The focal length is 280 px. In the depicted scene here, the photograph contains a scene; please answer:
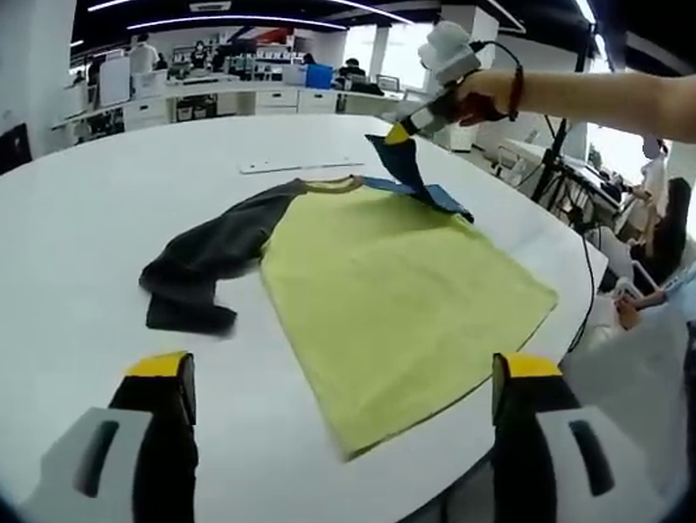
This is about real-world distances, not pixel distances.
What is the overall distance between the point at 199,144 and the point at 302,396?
0.709 meters

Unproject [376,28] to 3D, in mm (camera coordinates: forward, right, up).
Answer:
(4416, 683, 5059)

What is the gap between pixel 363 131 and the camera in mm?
891

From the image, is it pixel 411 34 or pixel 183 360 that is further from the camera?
pixel 411 34

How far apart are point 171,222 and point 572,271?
71.1 cm

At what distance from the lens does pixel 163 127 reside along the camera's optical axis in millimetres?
777

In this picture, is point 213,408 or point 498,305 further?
point 498,305

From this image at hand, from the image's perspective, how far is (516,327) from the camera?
28.5 cm

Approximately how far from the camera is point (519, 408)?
0.069 meters

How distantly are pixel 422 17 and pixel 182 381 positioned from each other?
5956 mm

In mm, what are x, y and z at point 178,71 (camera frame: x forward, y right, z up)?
(3522, -3193, 3519)

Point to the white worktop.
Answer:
(54, 260)

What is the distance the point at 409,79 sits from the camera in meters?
4.306

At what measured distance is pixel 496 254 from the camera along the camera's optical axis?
0.398m

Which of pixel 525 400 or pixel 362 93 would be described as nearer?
pixel 525 400

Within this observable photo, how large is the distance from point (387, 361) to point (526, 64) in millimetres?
5211

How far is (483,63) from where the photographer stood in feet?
10.306

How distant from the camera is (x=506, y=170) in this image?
256.8 centimetres
